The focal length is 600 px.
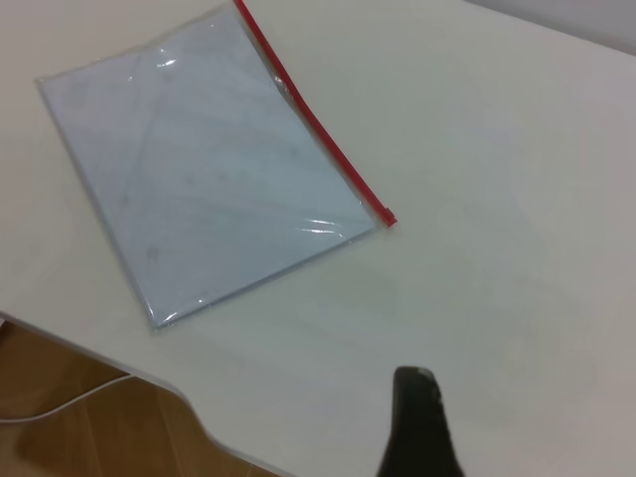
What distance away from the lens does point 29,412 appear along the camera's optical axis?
48.16 inches

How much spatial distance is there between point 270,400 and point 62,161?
30.2cm

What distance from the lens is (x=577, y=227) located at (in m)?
0.57

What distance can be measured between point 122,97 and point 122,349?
27.1 cm

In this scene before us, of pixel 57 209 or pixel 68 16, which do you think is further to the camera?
pixel 68 16

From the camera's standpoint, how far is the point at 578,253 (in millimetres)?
557

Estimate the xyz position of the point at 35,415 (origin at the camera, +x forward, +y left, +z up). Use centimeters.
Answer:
(122.1, 55.5, -34.5)

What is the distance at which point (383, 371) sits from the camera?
1.593 ft

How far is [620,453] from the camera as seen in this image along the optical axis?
465mm

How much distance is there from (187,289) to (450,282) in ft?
0.75

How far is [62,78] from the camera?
624mm

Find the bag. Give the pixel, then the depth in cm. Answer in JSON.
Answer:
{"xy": [210, 160], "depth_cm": 58.2}

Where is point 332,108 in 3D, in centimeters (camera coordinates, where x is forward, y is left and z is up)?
(62.9, -2.0, 14.0)

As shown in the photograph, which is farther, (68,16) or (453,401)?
(68,16)

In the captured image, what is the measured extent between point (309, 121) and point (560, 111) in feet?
0.88

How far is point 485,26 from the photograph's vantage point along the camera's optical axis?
711 millimetres

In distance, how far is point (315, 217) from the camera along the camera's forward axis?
557 millimetres

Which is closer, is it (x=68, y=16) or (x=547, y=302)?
(x=547, y=302)
